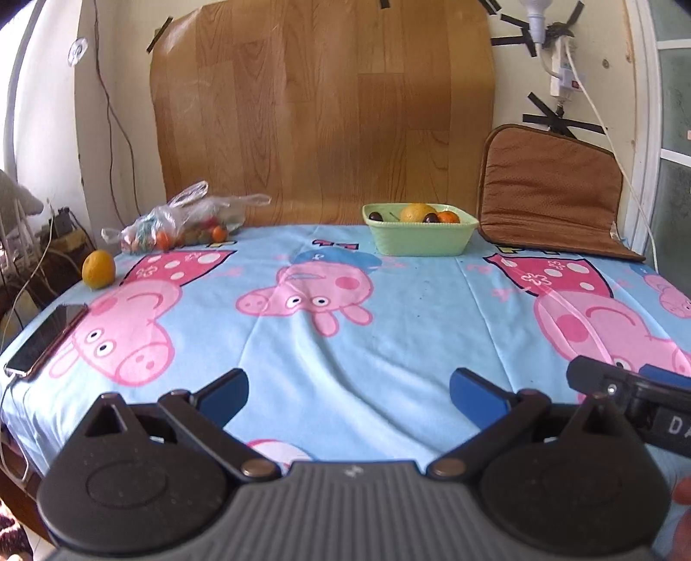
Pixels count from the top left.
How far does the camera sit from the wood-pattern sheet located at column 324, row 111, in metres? Measured from the camera, the wood-pattern sheet located at column 324, row 111 is 0.57 m away.
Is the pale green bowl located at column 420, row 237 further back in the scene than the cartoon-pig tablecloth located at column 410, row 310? yep
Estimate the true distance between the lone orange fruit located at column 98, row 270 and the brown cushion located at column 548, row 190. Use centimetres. The distance from the lone orange fruit located at column 98, row 270 to the brown cushion located at column 548, row 190 is 87 cm.
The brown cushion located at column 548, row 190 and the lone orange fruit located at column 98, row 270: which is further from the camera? Seen from the camera, of the brown cushion located at column 548, row 190 and the lone orange fruit located at column 98, row 270 the further one is the brown cushion.
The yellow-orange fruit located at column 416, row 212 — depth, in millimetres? The depth of the yellow-orange fruit located at column 416, row 212 is 494 mm.
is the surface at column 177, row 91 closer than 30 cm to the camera nope
